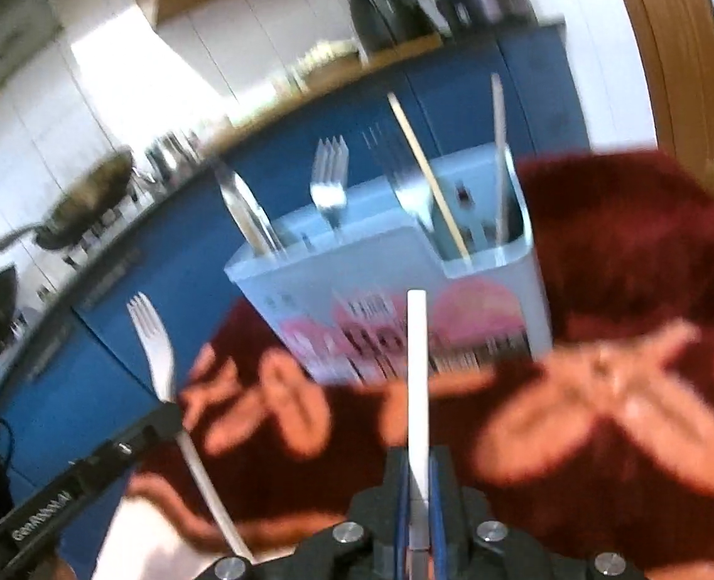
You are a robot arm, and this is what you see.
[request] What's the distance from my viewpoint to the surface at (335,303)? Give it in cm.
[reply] approximately 22.9 centimetres
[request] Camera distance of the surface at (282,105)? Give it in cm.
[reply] approximately 67.8 centimetres
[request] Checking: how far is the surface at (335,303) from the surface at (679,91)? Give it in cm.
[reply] approximately 136.8 centimetres
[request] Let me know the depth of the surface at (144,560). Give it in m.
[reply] approximately 0.229 metres
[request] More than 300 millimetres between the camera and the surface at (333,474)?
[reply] no
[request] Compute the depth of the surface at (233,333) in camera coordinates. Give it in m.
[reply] approximately 0.448 metres
